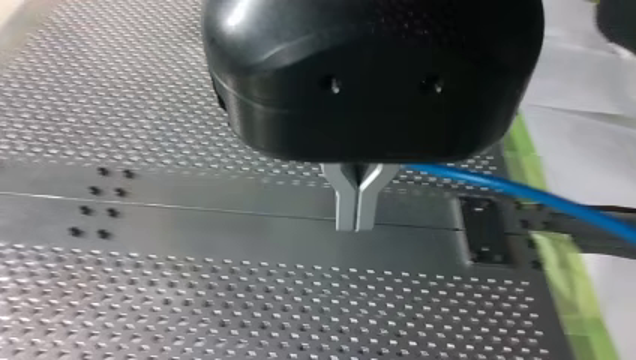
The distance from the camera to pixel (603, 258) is 54.9 centimetres.
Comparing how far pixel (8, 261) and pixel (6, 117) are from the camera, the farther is pixel (6, 117).
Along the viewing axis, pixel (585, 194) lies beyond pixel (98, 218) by 10.8 centimetres.
